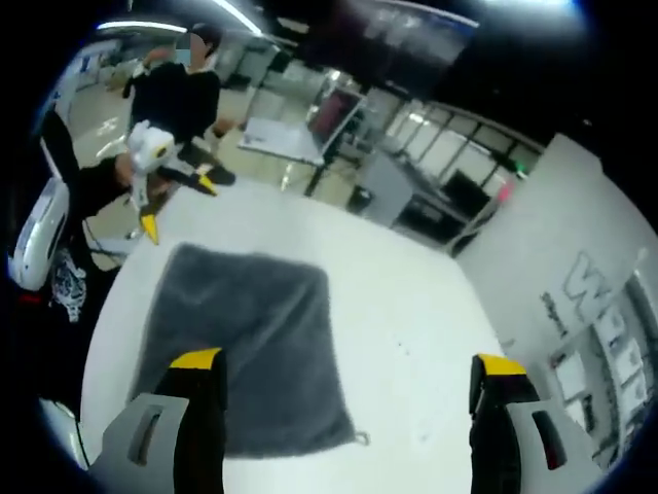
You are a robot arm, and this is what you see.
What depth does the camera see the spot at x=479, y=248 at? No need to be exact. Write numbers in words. Two thousand four hundred millimetres.
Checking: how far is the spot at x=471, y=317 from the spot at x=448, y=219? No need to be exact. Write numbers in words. One thousand nine hundred ninety-eight millimetres.
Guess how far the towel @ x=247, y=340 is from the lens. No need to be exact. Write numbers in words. Two hundred eighty-nine millimetres.
